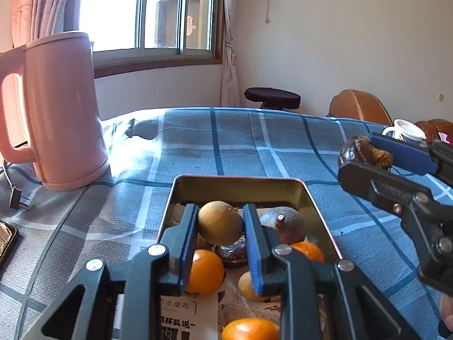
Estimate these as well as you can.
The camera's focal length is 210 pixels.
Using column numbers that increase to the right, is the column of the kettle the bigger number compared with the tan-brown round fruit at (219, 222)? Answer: no
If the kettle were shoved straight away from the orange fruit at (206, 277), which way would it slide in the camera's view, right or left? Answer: left
